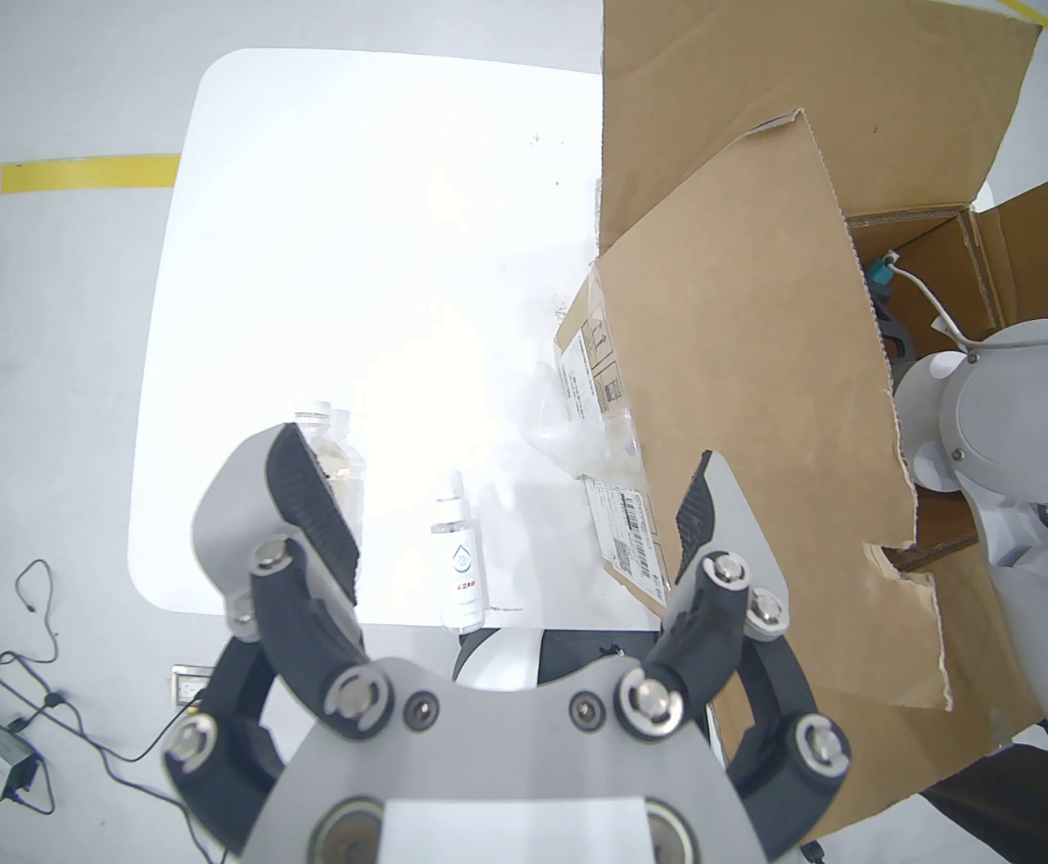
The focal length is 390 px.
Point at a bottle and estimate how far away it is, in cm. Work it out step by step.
Location: (456, 550)
Opposite edges: (444, 473), (466, 632)
Apparent size = √((466 - 444)² + (632 - 473)²) = 161 px
True size ≈ 13.9 cm
Depth = focal length · true size / apparent size = 390 · 13.9 / 161 = 33.7 cm
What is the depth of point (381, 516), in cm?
37.2
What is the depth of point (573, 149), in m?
0.408
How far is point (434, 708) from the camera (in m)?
0.060
